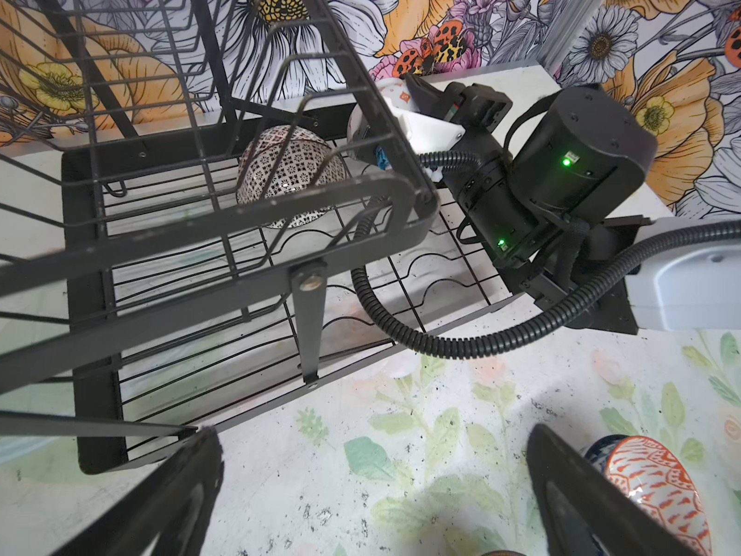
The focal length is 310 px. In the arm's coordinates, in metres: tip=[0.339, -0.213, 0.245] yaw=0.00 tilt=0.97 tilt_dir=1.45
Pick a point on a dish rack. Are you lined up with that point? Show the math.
Dish rack: pixel (144, 190)
Spot straight below the gripper: (333, 450)
Offset right in the picture ≈ -0.231 m
Offset up in the picture ≈ 0.251 m
Picture right, in the arm's axes = (cos(yaw), sin(yaw)) = (cos(0.00), sin(0.00)) = (1.000, 0.000)
Picture up, in the arm's axes = (-sin(yaw), cos(yaw)) = (0.000, 1.000)
Move = offset right × picture right + offset up × picture up = -0.231 × (1.000, 0.000) + 0.251 × (0.000, 1.000) = (-0.231, 0.251) m
New position = tip + move = (0.339, -0.213) + (-0.231, 0.251) = (0.108, 0.038) m
Length of the move = √((-0.231)² + 0.251²) = 0.341 m
Lined up (within 0.02 m)? 0.341 ≥ 0.02, so no
